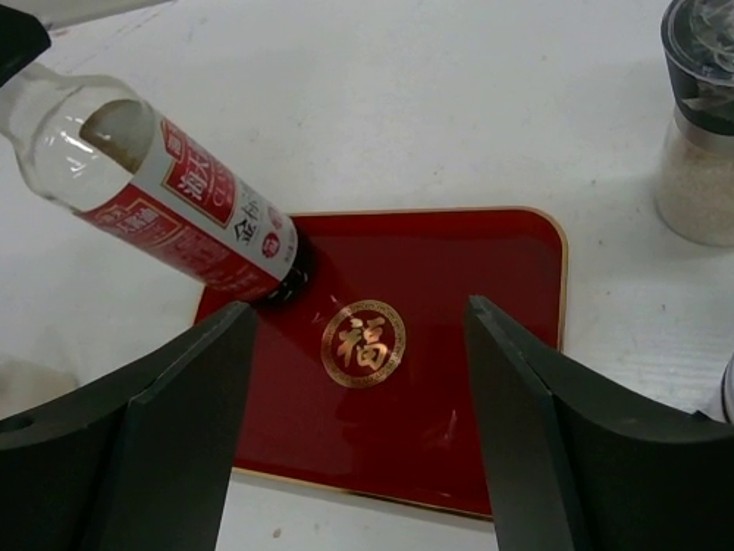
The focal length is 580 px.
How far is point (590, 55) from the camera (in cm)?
39.2
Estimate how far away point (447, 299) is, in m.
0.34
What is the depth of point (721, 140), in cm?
23.5
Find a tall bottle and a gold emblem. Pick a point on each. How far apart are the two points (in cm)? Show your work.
Tall bottle: at (99, 152), depth ≈ 25.0 cm
Gold emblem: at (366, 335), depth ≈ 35.2 cm
Offset across the image ≈ 15.0 cm
Depth offset = 35.2 - 25.0 = 10.2 cm
Distance = √(offset across the image² + depth offset²) = √(15.0² + 10.2²) = 18.1 cm
